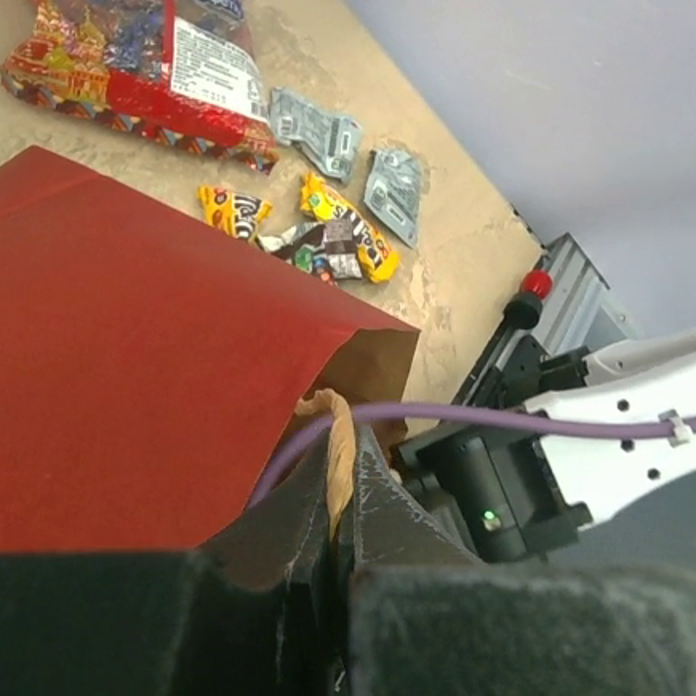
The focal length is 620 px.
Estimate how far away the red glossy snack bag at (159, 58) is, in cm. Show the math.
Real size ≈ 18.7 cm
Opposite edges: (8, 58), (252, 58)
Apparent size = 252 - 8 = 244 px
Distance = focal length × real size / apparent size = 620 × 18.7 / 244 = 47.5 cm
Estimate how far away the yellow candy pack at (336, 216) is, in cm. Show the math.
Real size ≈ 12.1 cm
Opposite edges: (304, 184), (392, 274)
Apparent size = √((392 - 304)² + (274 - 184)²) = 126 px
Distance = focal length × real size / apparent size = 620 × 12.1 / 126 = 59.5 cm
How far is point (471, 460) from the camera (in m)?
0.30
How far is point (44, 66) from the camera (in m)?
0.43
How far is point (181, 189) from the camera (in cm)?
52.5
